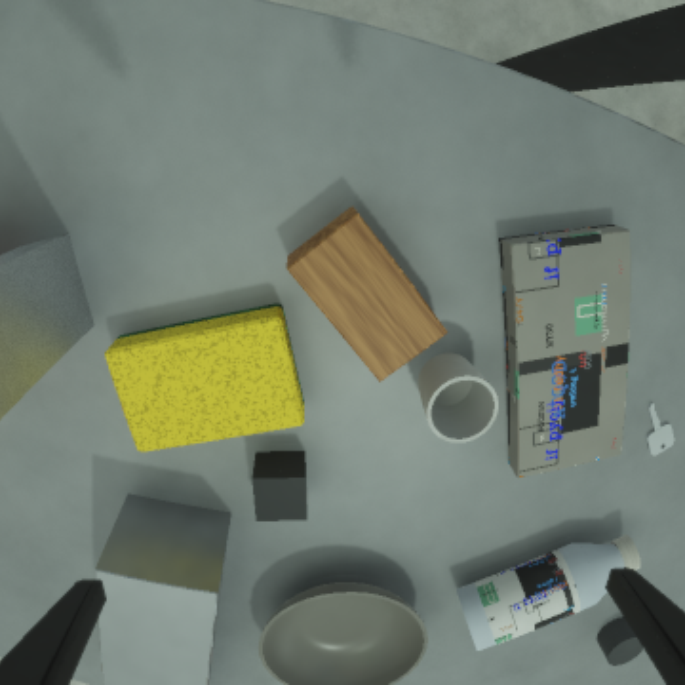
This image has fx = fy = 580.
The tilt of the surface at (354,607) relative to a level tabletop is 0°.
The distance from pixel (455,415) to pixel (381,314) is 9.1 centimeters.
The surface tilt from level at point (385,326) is 0°.
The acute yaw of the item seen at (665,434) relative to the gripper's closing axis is 61°.
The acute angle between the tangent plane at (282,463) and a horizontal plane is 90°.
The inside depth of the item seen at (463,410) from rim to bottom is 4.0 centimeters.
